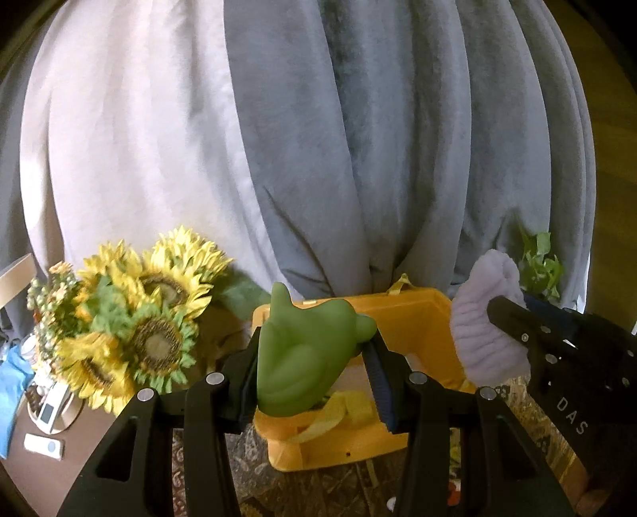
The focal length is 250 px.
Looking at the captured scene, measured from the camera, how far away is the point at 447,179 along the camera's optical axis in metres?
0.283

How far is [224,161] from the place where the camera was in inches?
12.39

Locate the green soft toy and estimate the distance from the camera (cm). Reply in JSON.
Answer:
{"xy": [307, 350], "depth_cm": 8.4}

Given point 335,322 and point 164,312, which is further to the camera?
point 164,312

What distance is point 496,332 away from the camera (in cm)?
12.4

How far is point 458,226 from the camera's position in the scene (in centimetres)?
33.5

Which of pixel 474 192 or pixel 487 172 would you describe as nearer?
pixel 487 172

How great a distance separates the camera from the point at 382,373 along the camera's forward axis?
0.263ft

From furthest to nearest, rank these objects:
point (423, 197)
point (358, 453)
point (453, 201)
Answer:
1. point (423, 197)
2. point (453, 201)
3. point (358, 453)

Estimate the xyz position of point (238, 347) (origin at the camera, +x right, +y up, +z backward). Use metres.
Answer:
(-0.149, -0.148, -0.436)

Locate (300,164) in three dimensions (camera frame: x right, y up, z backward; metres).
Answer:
(-0.019, 0.133, -0.289)

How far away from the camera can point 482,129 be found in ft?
0.983

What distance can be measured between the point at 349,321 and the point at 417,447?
58 millimetres

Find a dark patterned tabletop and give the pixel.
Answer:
(319, 485)

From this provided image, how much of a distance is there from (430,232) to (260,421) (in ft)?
1.052

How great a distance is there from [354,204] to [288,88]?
0.177 meters

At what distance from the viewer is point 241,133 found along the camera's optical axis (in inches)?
12.95

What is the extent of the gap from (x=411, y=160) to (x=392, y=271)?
0.189 m

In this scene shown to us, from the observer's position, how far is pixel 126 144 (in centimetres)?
24.0
